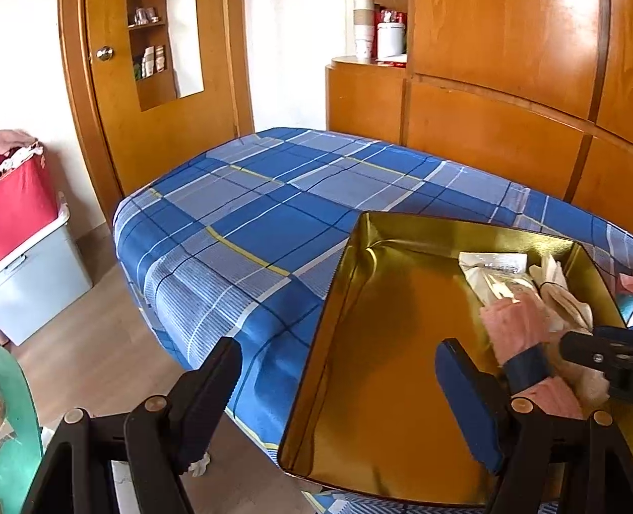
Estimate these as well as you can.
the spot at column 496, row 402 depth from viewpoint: 2.8 inches.
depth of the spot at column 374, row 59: 32.2 inches.
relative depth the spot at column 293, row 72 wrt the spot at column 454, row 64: 35.1 inches.
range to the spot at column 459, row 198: 17.5 inches.
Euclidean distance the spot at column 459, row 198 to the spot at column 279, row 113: 55.8 inches.
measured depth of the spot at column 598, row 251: 12.3 inches.
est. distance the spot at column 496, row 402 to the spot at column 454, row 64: 24.2 inches.
